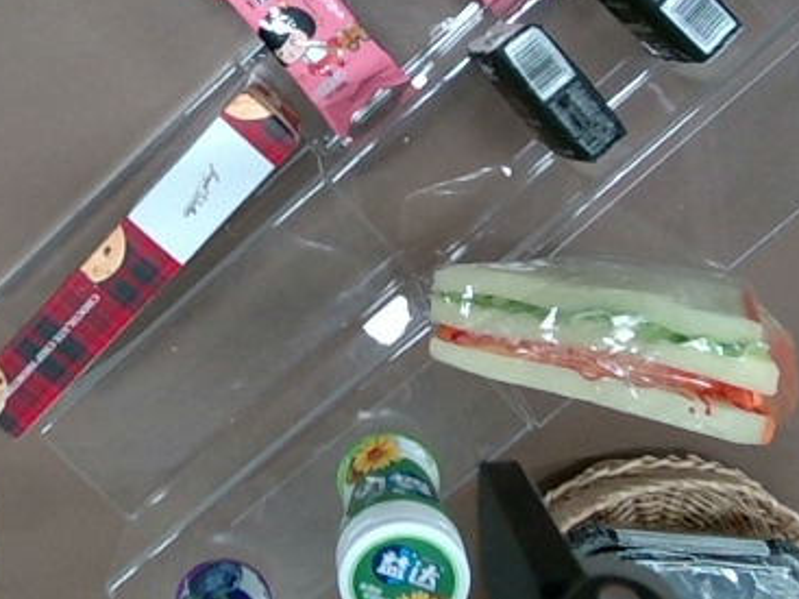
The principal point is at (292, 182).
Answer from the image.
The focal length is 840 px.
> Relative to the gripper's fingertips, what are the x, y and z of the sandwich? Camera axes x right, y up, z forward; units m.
(0.156, -0.008, 0.161)
